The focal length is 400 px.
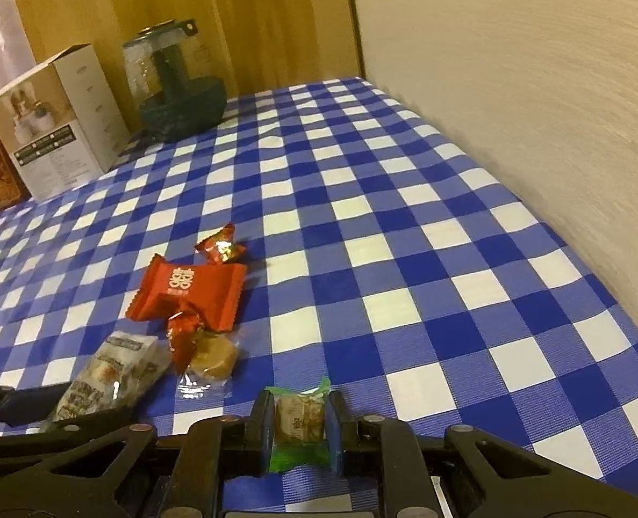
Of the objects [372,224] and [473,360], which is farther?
[372,224]

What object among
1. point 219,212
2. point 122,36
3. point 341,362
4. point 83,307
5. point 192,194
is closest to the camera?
point 341,362

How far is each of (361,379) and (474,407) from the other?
0.185 ft

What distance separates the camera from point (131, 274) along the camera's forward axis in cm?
29.2

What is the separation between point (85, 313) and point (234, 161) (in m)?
0.226

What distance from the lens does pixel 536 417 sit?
15.3cm

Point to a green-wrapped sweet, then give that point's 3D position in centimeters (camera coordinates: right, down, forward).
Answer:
(300, 419), at (-0.6, 5.1, 12.2)

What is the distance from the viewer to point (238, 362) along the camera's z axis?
0.682ft

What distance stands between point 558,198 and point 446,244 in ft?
0.300

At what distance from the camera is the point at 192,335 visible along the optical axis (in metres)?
0.205

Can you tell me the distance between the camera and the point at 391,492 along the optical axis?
60mm

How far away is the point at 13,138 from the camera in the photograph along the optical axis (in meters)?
0.421

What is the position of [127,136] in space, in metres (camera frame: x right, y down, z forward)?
(-0.303, -0.206, 0.574)

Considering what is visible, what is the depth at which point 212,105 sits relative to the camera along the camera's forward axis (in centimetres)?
50.3

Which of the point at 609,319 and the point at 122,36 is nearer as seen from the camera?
the point at 609,319

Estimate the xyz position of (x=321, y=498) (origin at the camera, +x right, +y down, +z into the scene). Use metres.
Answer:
(0.002, 0.097, 0.143)

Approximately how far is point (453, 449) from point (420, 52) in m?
0.430

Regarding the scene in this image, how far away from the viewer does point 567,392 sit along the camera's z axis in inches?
6.24
